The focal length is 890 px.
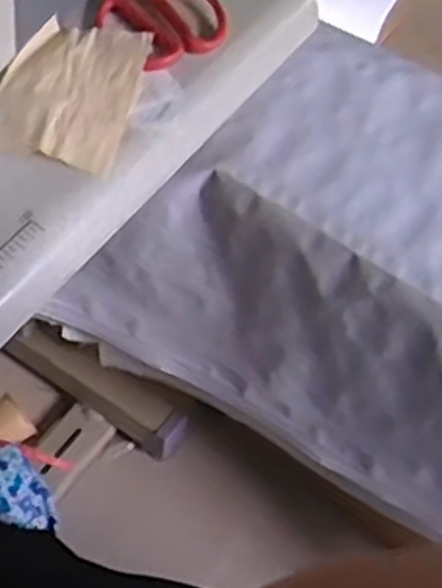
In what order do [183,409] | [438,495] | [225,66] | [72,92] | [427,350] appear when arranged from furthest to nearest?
[183,409] > [438,495] > [427,350] > [225,66] > [72,92]

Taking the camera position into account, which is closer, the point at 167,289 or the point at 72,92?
the point at 72,92

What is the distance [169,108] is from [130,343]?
0.481 metres

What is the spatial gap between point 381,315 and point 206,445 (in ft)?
1.521

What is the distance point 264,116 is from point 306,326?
0.227 m

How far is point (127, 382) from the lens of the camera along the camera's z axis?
1272mm

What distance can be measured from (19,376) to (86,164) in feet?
2.621

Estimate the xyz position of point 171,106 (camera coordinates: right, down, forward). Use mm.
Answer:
(-38, -140, 668)

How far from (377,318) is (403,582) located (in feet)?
1.749

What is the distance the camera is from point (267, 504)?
1.254m

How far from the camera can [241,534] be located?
4.105 ft

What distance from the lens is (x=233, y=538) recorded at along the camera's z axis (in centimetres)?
125.2

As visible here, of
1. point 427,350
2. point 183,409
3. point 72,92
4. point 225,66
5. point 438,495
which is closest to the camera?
point 72,92

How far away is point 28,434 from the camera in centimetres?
127.2

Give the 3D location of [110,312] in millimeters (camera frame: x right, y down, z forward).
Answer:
(-137, 23, 1092)

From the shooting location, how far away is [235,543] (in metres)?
1.251

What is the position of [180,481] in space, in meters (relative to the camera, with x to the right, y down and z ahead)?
(-0.059, 0.268, 1.281)

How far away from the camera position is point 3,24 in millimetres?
634

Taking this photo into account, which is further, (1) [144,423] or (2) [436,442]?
(1) [144,423]

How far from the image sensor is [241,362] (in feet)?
3.378

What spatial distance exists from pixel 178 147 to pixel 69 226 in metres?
0.126

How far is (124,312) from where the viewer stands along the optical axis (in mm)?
1082

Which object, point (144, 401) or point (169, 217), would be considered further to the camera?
point (144, 401)
